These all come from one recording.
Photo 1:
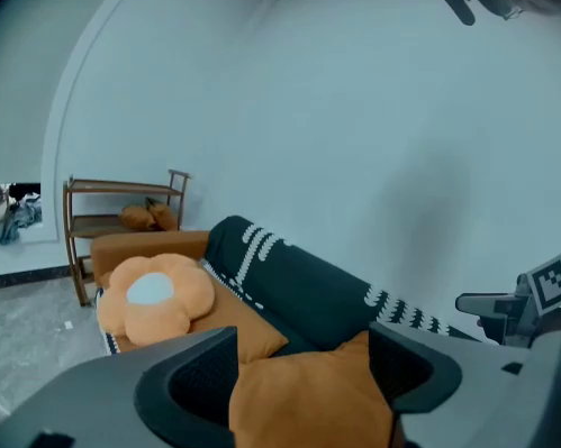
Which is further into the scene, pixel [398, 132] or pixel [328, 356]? Pixel [398, 132]
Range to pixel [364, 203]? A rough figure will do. 21 in
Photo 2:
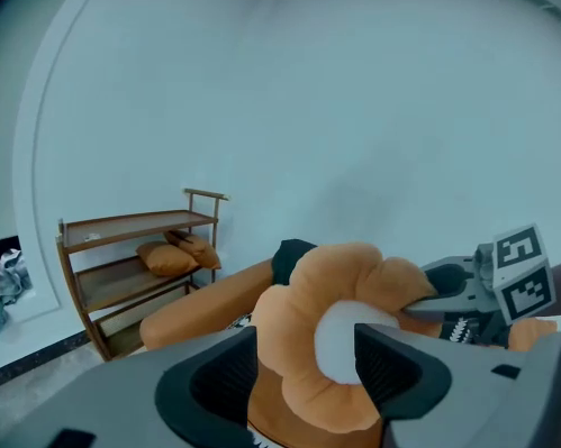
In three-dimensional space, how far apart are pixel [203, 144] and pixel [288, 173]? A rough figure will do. 23 in
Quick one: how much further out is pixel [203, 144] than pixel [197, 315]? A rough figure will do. 23 in
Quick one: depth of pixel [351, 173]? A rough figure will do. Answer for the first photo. 23 in
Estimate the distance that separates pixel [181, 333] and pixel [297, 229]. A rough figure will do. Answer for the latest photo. 25 in
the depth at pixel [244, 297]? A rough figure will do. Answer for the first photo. 28 in
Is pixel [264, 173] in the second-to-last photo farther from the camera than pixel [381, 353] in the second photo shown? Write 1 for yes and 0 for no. 1
